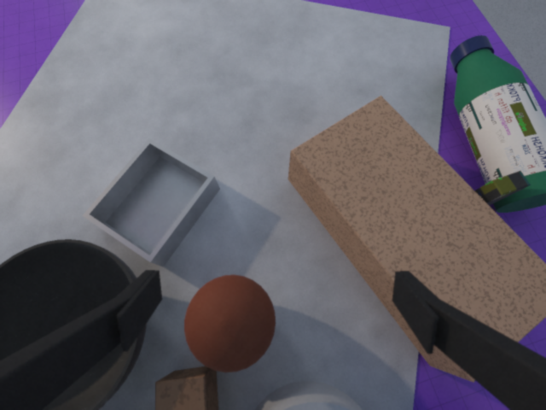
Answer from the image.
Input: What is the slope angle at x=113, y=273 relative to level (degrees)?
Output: 47°
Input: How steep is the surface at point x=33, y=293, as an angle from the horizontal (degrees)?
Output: 50°
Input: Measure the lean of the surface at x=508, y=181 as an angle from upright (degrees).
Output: 89°
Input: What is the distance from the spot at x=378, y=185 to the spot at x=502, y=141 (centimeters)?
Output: 10.5 cm
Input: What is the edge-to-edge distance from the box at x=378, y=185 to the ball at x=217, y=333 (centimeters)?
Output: 6.5 cm
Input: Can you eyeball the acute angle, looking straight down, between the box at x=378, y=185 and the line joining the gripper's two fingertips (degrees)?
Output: 56°
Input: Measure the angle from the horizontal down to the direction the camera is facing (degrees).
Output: 71°
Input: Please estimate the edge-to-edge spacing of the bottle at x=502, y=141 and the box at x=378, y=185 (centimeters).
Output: 2.8 cm
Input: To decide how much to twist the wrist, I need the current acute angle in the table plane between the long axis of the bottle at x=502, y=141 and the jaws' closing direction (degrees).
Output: 83°
